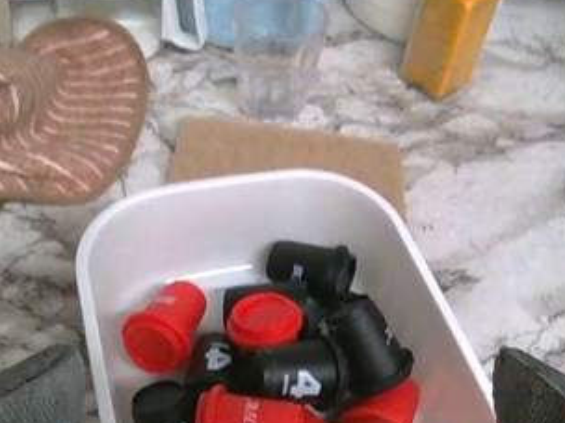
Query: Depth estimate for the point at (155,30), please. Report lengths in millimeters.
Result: 541mm
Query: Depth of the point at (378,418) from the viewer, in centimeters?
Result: 31.9cm
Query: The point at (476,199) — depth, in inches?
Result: 19.1in
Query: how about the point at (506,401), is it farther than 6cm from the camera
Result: Yes
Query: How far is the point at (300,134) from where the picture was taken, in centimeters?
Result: 49.4cm
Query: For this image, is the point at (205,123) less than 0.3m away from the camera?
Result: No
